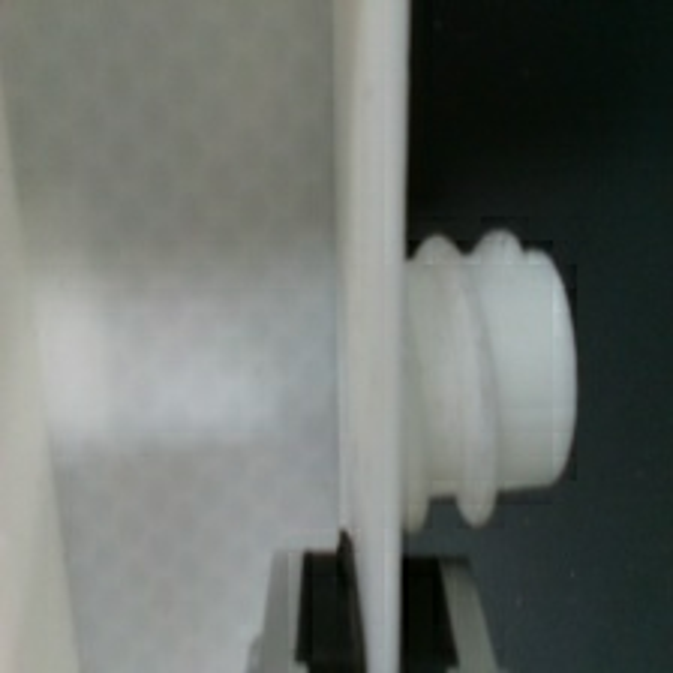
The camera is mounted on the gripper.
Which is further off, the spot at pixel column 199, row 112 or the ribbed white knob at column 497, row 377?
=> the spot at pixel column 199, row 112
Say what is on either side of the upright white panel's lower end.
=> The gripper's black-padded jaws
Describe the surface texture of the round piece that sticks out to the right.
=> It has raised, rounded ridges running around it like a screw thread.
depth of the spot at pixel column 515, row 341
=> 6.8 cm
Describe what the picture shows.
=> A gripper's jaws are at the edge of a thin white panel with a ridged white knob-like piece sticking out of its right side against a dark background.
